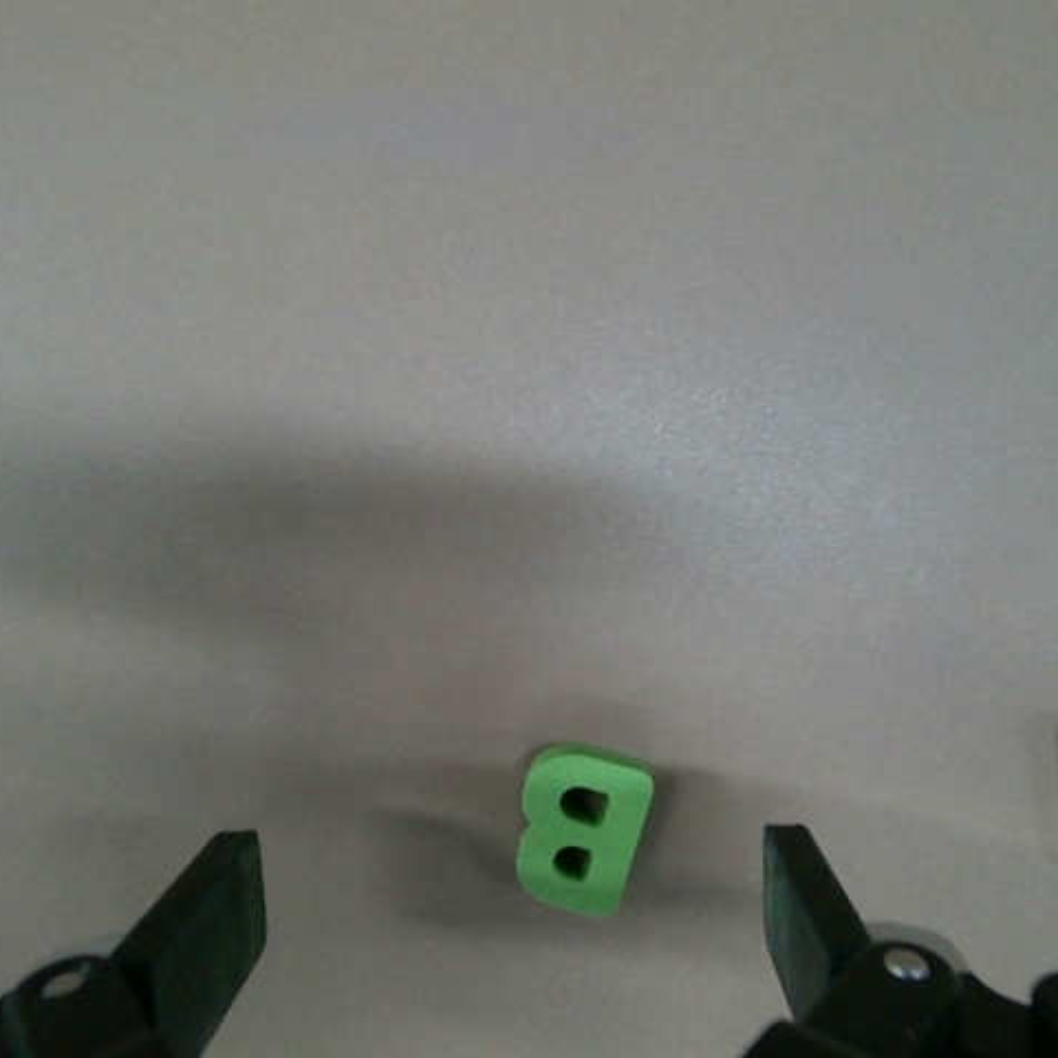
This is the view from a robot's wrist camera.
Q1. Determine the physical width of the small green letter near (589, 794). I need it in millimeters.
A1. Around 23 millimeters, I'd say.

